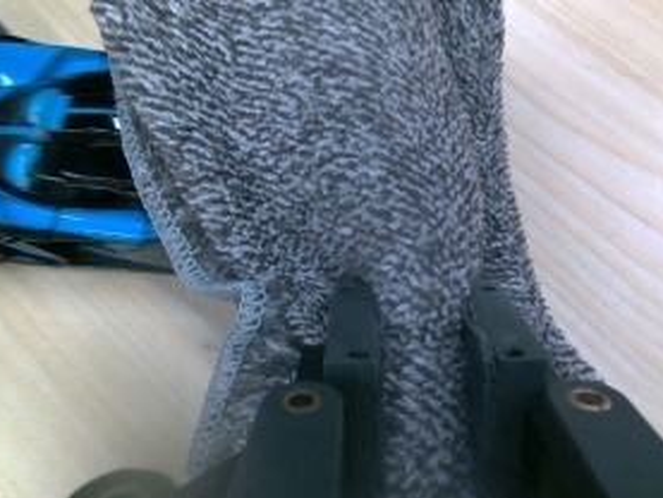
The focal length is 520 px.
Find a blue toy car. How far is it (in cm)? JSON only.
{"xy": [5, 175], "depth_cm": 14.3}
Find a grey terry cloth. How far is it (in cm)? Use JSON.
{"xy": [309, 108], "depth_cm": 9.7}
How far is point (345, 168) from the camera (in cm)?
9.4
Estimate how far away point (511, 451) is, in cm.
7.6
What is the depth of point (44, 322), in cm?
15.5
